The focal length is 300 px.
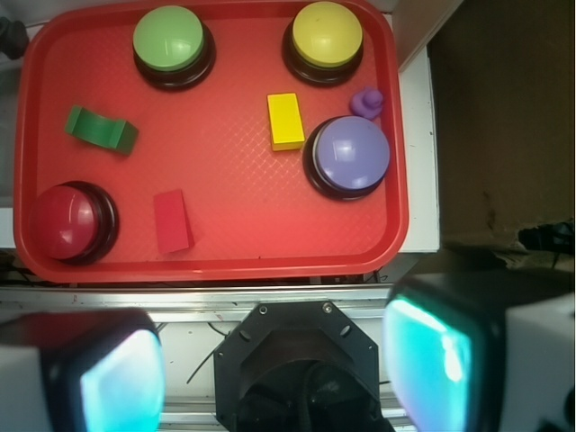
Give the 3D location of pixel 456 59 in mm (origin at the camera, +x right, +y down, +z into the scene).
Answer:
(186, -163, 284)

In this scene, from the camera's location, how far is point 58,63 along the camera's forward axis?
30.9 cm

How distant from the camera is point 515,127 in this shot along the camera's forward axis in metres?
0.233

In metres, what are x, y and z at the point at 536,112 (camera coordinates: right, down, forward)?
(0.207, -0.084, 0.212)

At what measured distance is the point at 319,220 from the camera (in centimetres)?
30.7

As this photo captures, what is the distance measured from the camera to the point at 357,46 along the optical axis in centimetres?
28.6

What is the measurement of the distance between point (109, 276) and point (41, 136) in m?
0.174

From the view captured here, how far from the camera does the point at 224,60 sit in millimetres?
313

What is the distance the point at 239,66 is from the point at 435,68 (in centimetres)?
21.6

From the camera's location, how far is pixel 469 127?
0.279 m

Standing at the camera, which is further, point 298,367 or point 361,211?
point 361,211

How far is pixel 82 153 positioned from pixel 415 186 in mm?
357

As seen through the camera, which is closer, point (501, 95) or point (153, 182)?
point (501, 95)

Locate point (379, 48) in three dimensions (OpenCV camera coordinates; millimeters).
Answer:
(115, -186, 311)

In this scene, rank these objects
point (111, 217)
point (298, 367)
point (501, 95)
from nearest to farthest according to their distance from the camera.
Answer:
point (298, 367), point (501, 95), point (111, 217)

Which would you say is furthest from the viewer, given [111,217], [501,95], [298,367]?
[111,217]

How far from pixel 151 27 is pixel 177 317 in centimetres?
28.4

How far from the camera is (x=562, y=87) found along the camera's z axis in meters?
0.186

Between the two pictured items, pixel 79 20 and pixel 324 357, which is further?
pixel 79 20

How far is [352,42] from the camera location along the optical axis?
0.936 ft

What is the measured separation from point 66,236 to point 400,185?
0.327m

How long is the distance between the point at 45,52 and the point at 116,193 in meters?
0.189

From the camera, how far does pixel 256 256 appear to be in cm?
30.4
